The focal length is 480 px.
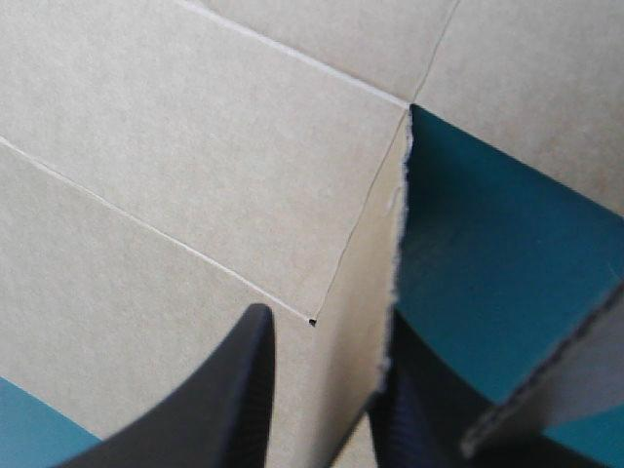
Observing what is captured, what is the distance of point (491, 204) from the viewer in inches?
5.67

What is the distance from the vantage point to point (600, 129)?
0.394ft

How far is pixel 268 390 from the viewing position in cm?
10.8

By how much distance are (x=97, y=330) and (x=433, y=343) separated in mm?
219

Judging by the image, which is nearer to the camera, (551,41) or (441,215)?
(551,41)

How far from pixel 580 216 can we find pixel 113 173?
18.4cm

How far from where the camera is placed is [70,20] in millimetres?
185

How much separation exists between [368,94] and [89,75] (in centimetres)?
11.9

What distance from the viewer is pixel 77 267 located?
273mm

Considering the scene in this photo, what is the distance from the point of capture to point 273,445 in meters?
0.273

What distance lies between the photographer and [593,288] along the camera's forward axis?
0.142m

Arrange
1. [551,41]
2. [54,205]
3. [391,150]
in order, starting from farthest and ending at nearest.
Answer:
[54,205], [391,150], [551,41]

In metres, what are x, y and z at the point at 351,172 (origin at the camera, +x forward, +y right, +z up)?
(0.160, 0.014, 0.013)

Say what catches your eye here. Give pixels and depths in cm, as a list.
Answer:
- box (176, 146): 19.2 cm

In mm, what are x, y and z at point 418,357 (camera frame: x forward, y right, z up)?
(91, 20, -28)

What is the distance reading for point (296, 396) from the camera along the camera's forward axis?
9.34 inches

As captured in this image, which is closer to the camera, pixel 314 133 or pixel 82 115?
pixel 314 133

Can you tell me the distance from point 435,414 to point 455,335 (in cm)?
10.4
